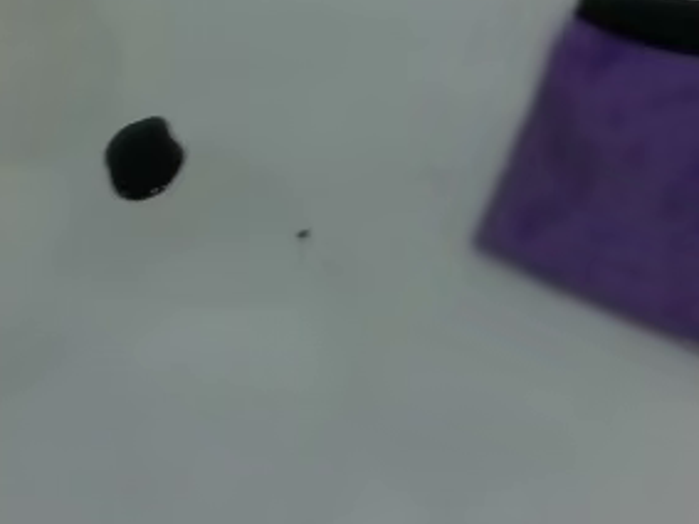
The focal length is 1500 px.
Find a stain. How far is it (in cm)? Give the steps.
Position in the image: (144, 159)
Endpoints: (109, 177), (180, 142)
Size in pixels = √((180 - 109)² + (177 - 142)²) = 79 px
Actual size ≈ 3.1 cm
Depth = focal length × actual size / size in pixels = 1500 × 3.1 / 79 = 58.9 cm
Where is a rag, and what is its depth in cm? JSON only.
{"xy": [673, 179], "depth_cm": 54.0}
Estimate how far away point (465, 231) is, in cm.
55.2
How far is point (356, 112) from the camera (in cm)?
58.5
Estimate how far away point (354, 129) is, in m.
0.58
